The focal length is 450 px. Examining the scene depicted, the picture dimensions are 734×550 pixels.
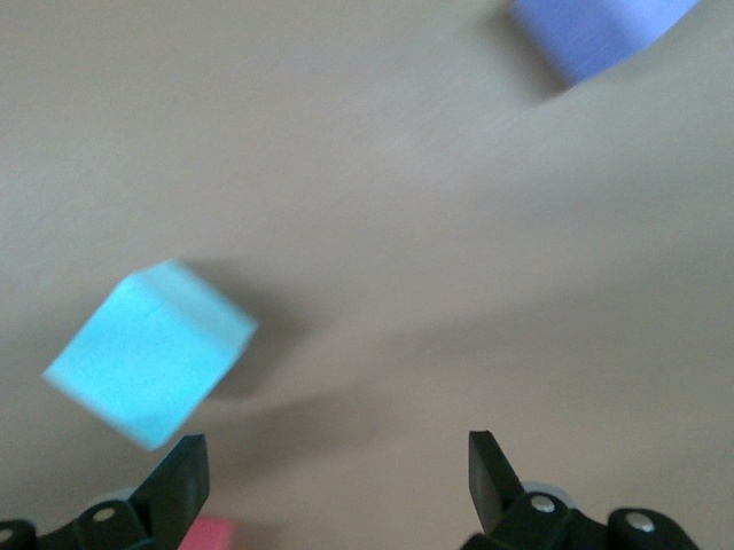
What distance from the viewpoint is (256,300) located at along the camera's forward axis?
0.263 m

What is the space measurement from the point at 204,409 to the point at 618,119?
0.307 meters

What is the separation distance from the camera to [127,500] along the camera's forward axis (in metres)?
0.111

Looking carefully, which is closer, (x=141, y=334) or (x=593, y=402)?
(x=141, y=334)

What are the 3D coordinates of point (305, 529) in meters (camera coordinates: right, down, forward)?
(-0.042, 0.166, 0.288)

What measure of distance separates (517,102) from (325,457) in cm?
24.7

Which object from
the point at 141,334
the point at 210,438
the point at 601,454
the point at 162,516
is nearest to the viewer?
the point at 162,516

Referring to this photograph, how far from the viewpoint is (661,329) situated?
11.37 inches

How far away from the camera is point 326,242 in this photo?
262 mm

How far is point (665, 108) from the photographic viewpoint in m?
0.267

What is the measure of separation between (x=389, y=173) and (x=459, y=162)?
0.042 meters

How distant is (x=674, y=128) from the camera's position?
26.9 cm

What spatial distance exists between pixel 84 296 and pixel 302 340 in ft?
0.419

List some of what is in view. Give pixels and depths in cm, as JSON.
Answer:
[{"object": "blue cube", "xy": [149, 353], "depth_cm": 19.8}, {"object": "purple cube", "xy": [603, 33], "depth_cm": 20.8}]

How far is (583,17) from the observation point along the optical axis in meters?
0.211

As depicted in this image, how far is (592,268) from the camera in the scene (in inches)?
10.95

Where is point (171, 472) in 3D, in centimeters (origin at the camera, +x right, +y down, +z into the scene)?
(-5.5, 5.4, 12.2)

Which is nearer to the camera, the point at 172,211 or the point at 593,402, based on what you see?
the point at 172,211
